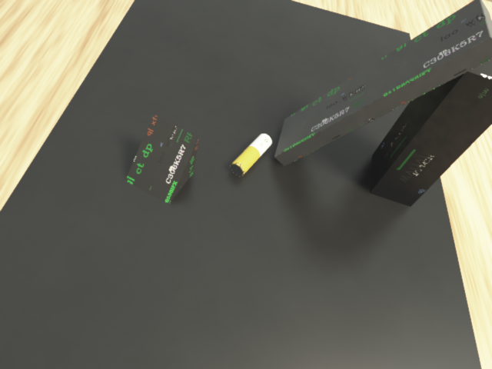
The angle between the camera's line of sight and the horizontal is 52 deg.
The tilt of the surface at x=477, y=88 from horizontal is 90 deg.
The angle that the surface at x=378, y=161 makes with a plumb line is 0 deg.
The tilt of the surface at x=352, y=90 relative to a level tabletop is 59 deg.
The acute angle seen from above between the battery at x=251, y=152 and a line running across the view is 57 deg.
